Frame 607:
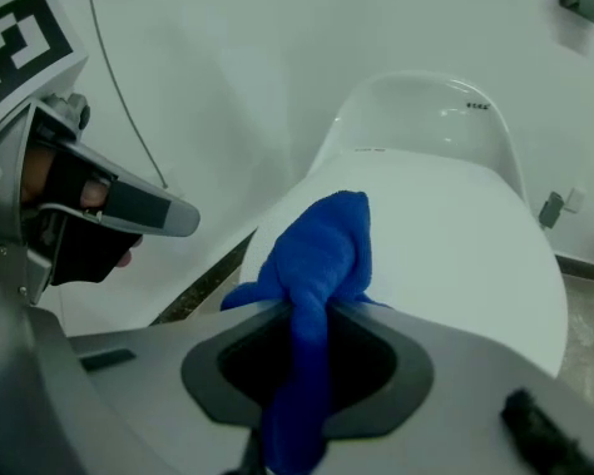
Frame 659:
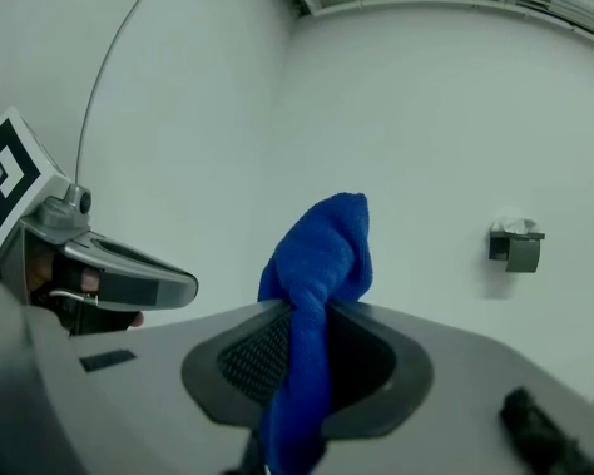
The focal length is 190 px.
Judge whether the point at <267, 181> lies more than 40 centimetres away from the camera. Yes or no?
Yes
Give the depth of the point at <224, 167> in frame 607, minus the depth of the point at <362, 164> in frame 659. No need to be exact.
-10 centimetres
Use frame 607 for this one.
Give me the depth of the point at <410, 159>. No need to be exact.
29 centimetres
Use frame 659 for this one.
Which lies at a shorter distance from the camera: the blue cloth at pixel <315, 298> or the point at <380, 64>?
The blue cloth at pixel <315, 298>
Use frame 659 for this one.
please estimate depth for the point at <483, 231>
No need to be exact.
51 centimetres
